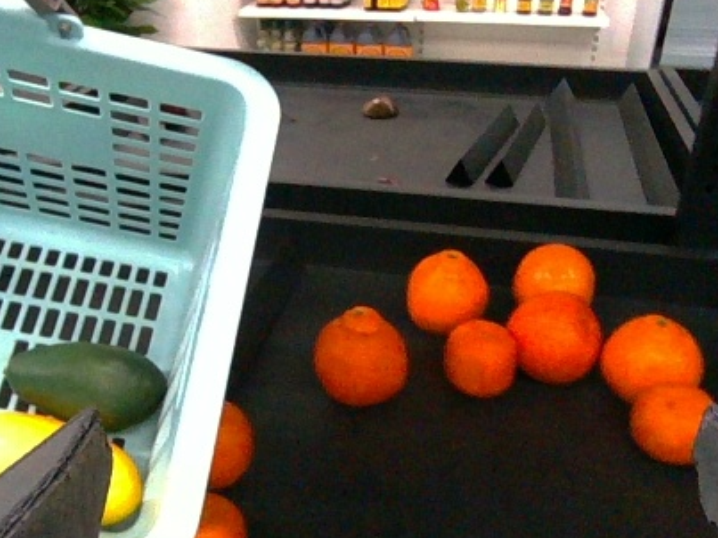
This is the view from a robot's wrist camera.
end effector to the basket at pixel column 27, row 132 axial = 36.3 cm
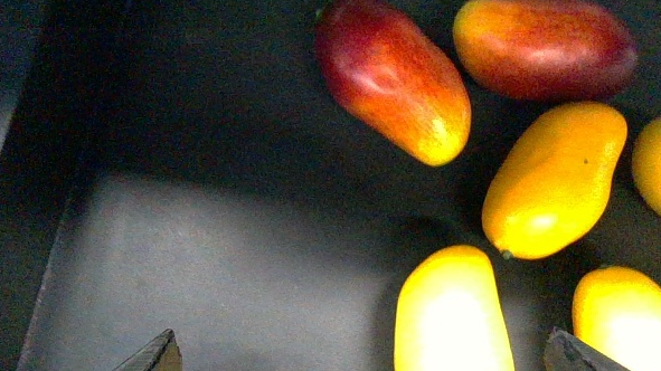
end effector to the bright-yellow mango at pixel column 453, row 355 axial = 9.0 cm
